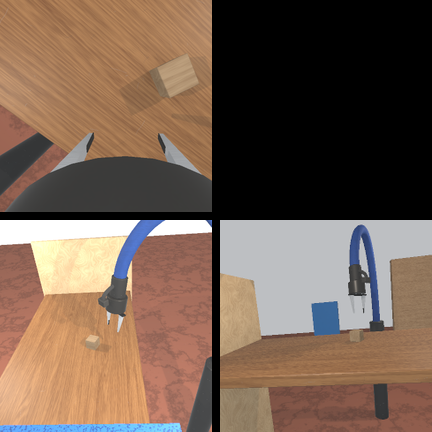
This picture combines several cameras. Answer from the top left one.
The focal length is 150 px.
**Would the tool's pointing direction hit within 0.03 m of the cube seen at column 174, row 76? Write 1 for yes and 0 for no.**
0

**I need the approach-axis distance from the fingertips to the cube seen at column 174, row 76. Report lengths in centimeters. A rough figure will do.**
Looks like 8 cm.

